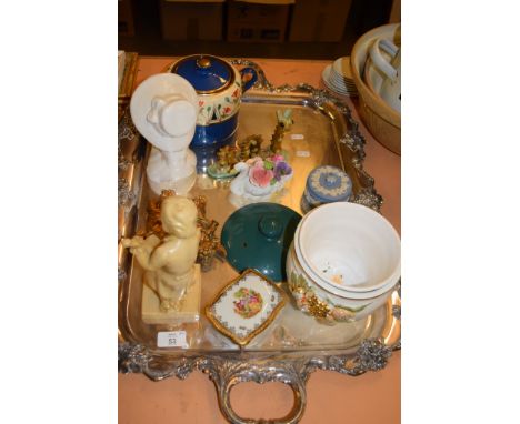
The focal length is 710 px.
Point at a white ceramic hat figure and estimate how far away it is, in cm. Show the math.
Position in the image: (167, 130)
Edge pixels: (160, 73), (177, 193)
Size in the image = √((177 - 160)² + (193 - 73)²) = 121 px
Physical size ≈ 20.5 cm
Distance = focal length · physical size / size in the image = 710 · 20.5 / 121 = 120.3 cm
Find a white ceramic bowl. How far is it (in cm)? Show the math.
Position in the image: (369, 99)
Edge pixels: (369, 31), (385, 145)
Size in the image = √((385 - 369)² + (145 - 31)²) = 115 px
Physical size ≈ 22.2 cm
Distance = focal length · physical size / size in the image = 710 · 22.2 / 115 = 137.1 cm
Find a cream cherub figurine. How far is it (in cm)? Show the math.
Position in the image: (170, 252)
Edge pixels: (161, 310), (178, 197)
Size in the image = √((178 - 161)² + (310 - 197)²) = 114 px
Physical size ≈ 16.9 cm
Distance = focal length · physical size / size in the image = 710 · 16.9 / 114 = 105.3 cm
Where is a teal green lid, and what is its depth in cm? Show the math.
Position in the image: (260, 238)
Edge pixels: (240, 271), (280, 204)
Size in the image = √((280 - 240)² + (271 - 204)²) = 78 px
Physical size ≈ 13.6 cm
Distance = focal length · physical size / size in the image = 710 · 13.6 / 78 = 123.8 cm
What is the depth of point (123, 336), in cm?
114.5
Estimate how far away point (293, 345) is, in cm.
116.3
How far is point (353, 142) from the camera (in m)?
1.42
